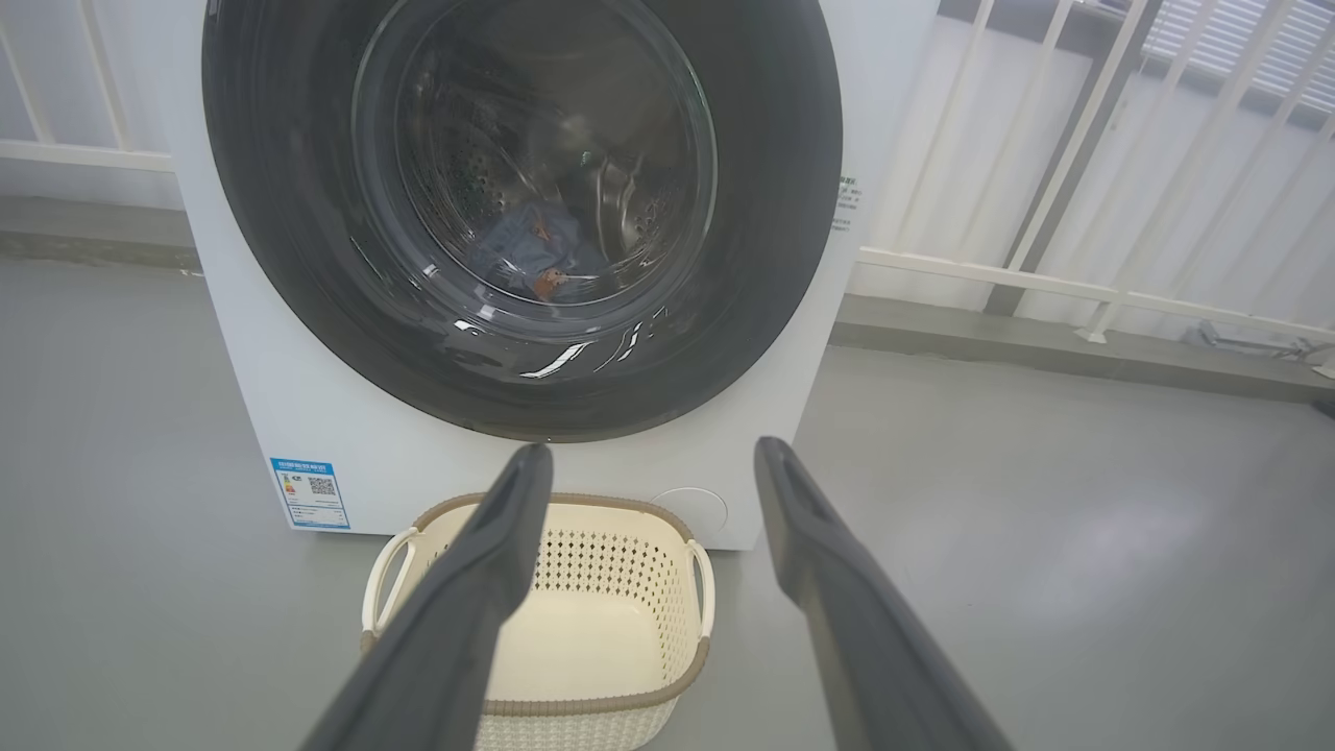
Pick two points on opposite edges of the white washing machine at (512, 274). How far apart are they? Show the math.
True size: about 57.3 cm
Endpoints: (205, 274), (848, 274)
Size in the image = 848 - 205 = 643 px
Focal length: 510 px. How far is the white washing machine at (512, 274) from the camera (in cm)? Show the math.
Distance = focal length * true size / size in the image = 510 * 57.3 / 643 = 45.4 cm
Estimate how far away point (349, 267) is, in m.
0.42
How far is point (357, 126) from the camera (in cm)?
39.0
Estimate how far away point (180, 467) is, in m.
0.68
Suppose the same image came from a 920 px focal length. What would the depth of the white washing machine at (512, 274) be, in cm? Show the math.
Distance = focal length * true size / size in the image = 920 * 57.3 / 643 = 82.0 cm
